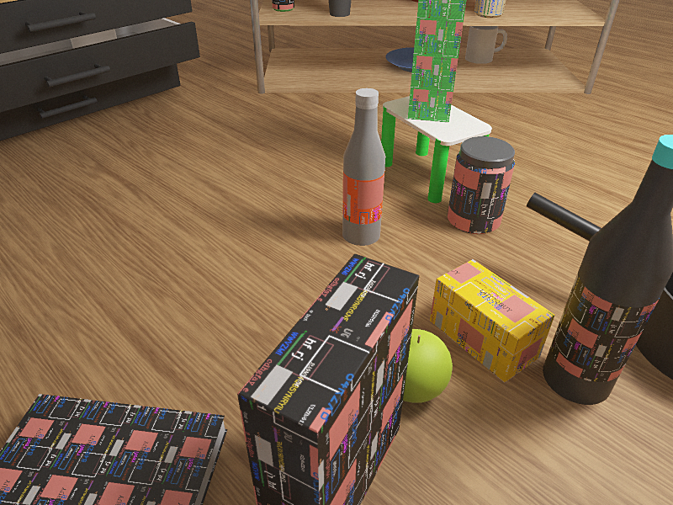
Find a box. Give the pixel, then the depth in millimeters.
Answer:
(490, 319), 600 millimeters

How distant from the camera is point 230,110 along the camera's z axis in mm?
1221

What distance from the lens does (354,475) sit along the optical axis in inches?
17.61

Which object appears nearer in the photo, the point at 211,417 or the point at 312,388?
the point at 312,388

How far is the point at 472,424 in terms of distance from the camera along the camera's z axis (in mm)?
578

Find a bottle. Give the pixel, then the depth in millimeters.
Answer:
[616,289], 500 millimeters

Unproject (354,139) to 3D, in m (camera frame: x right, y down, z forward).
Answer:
(0.025, -0.155, 0.736)

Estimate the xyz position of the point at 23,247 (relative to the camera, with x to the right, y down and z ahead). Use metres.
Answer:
(-0.478, -0.008, 0.819)

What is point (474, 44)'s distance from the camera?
1.43 meters

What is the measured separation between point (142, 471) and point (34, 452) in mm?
113

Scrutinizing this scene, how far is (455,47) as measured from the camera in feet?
2.71

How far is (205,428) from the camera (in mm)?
543

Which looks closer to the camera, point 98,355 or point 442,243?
point 98,355

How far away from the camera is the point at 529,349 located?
0.61m

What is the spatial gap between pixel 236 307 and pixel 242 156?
42.4 centimetres

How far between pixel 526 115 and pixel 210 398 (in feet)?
3.13

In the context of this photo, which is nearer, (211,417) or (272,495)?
(272,495)

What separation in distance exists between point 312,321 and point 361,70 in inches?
44.95

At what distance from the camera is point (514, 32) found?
5.604 ft
